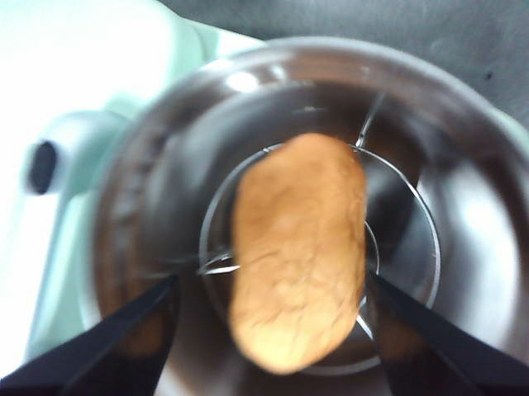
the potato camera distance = 5.2 inches
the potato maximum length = 3.5 inches
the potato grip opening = 1.9 inches
